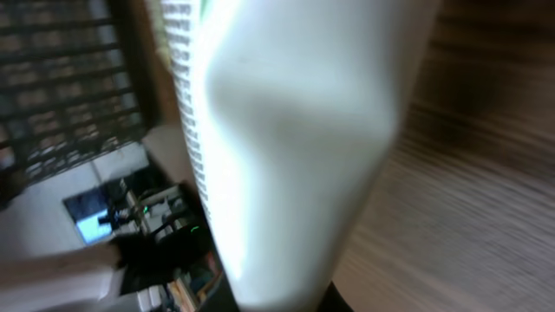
Where along the depth axis is the spot at (x=477, y=50), counting from the camera? Reply in plain English.
Answer:
Roughly 0.106 meters.
Where along the depth axis is the spot at (x=554, y=122), counting from the camera? Reply in plain English.
Answer:
Roughly 0.096 meters.
Where along the depth axis is the spot at (x=528, y=51), counting from the camera? Reply in plain English.
Answer:
Roughly 0.095 meters.
Where along the depth axis is the spot at (x=19, y=152), counting from the camera? Reply in plain English.
Answer:
Roughly 0.403 meters.
